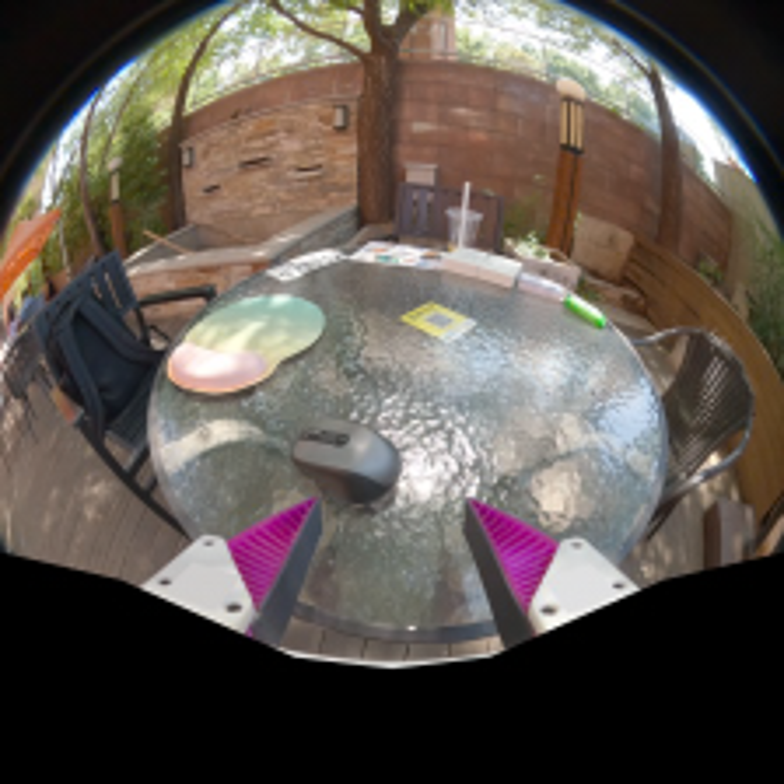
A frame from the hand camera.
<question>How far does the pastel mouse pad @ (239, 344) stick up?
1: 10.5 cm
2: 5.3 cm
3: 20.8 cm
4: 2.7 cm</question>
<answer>4</answer>
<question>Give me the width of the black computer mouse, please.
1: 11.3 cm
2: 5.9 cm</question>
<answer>2</answer>
